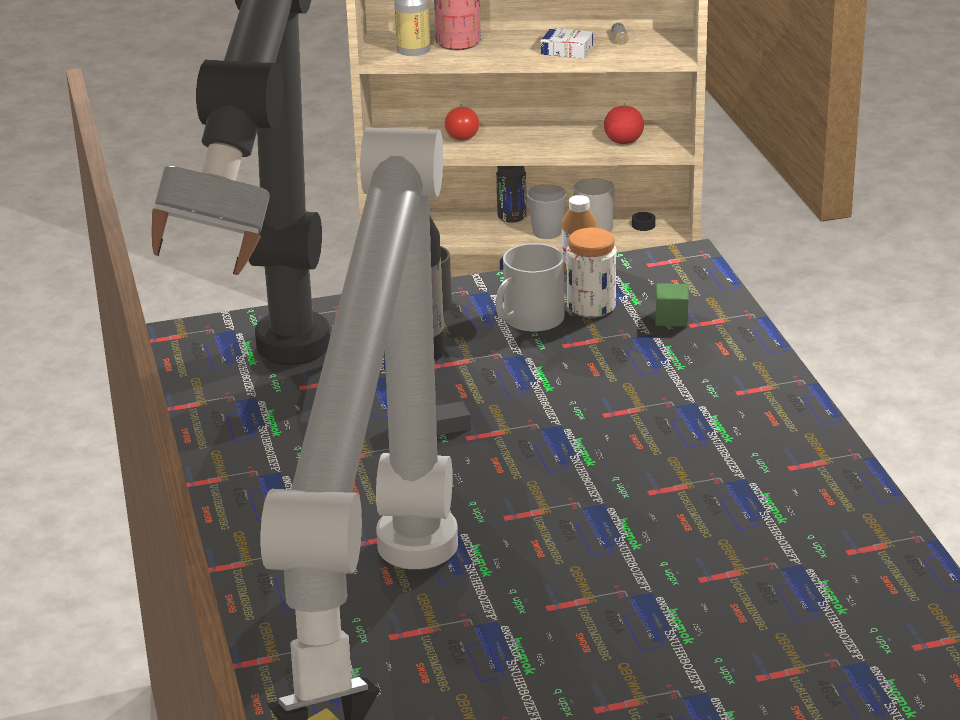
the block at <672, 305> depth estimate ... 3.04 m
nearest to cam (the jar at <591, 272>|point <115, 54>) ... the jar at <591, 272>
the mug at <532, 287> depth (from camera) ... 3.02 m
